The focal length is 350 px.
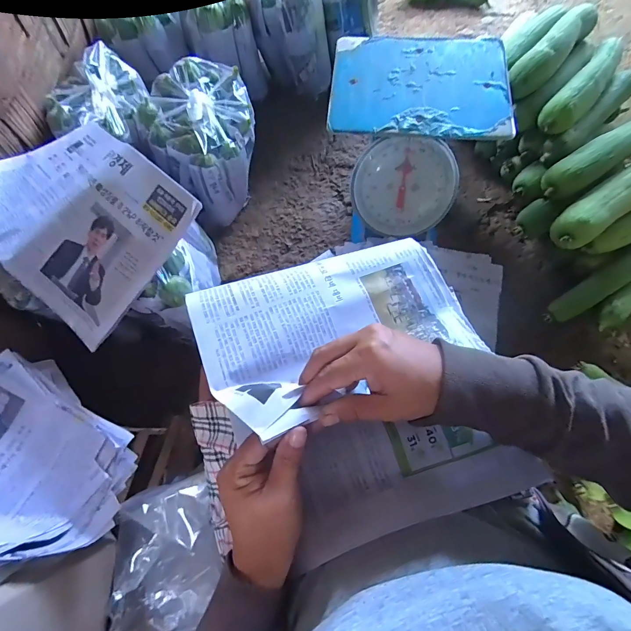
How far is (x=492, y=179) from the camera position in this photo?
828 mm

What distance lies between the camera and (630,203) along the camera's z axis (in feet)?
2.082

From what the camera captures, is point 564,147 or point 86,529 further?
point 564,147

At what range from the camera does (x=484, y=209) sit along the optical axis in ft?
2.707

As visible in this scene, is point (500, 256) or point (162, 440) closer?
point (162, 440)

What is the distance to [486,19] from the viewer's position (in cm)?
107.5

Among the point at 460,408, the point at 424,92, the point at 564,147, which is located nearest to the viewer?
the point at 460,408

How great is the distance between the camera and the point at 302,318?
0.367 m

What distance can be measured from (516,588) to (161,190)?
57.9 cm

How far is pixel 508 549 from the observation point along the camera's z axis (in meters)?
0.284

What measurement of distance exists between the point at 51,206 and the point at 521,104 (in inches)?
35.58

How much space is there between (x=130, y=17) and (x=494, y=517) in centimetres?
111.7

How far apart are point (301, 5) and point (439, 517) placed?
97.7 centimetres

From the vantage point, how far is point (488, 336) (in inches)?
28.25

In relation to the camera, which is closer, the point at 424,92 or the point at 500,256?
the point at 424,92

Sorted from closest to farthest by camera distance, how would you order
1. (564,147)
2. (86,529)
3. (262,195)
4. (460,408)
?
(460,408)
(86,529)
(564,147)
(262,195)

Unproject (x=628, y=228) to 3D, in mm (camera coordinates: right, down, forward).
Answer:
(599, -167, 666)

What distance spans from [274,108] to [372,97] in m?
0.454

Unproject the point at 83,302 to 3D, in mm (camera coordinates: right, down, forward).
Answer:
(-352, -20, 526)

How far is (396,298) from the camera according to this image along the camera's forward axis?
39.3 centimetres

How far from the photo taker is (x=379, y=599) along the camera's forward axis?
0.225 meters

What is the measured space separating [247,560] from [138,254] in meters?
0.429

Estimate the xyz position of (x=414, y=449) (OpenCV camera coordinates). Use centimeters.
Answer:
(9.6, 13.0, 33.9)
